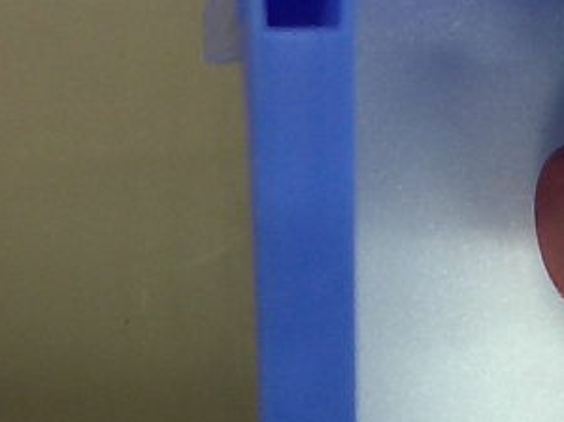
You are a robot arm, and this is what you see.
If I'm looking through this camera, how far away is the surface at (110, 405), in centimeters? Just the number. 34.4
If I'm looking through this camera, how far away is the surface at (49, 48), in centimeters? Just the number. 32.4
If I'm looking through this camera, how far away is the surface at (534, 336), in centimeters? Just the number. 29.6
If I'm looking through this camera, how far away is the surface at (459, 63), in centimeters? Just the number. 28.0
